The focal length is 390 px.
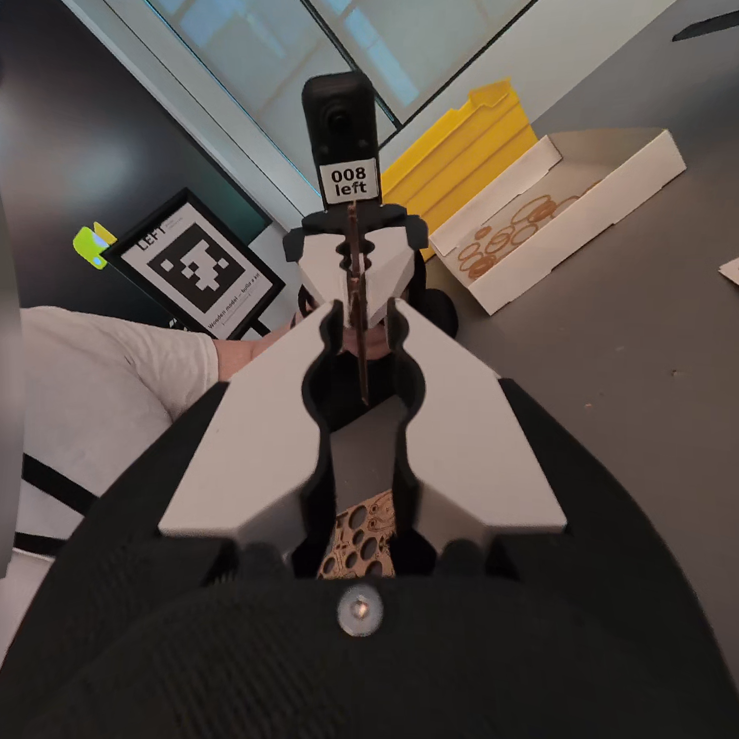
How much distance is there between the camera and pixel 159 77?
2.182 meters

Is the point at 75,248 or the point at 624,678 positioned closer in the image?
the point at 624,678

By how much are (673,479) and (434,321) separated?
8.49 inches

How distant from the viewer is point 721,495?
0.144 m

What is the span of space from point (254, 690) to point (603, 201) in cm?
33.0

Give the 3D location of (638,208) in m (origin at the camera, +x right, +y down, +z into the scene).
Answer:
(0.195, -0.119, 0.276)

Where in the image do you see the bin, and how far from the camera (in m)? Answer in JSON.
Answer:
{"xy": [457, 170], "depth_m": 0.439}

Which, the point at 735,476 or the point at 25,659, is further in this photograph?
the point at 735,476

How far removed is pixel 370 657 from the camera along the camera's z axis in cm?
5.0

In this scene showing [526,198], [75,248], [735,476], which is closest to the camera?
[735,476]

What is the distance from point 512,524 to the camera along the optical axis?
2.63 inches

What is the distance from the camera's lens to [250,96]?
2437 millimetres

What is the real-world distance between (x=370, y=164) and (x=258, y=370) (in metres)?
0.218

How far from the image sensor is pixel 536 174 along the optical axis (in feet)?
1.389

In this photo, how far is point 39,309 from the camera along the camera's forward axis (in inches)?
15.10

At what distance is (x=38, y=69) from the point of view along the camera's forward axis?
3.754 feet

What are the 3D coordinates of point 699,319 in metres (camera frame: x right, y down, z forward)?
(0.160, -0.026, 0.191)

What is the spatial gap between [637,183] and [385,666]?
0.334 metres
